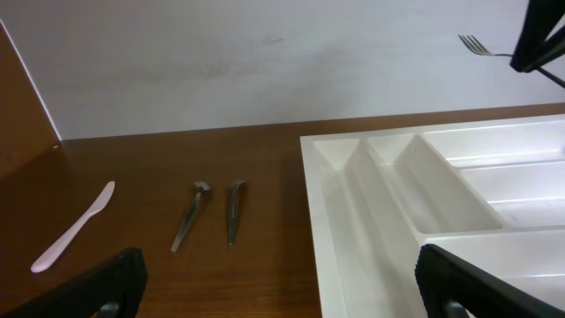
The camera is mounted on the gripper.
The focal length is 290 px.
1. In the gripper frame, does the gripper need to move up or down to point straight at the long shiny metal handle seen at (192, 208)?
down
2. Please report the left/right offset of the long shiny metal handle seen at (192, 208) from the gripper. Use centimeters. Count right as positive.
-12.5
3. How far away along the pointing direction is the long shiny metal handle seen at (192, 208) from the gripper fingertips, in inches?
9.9
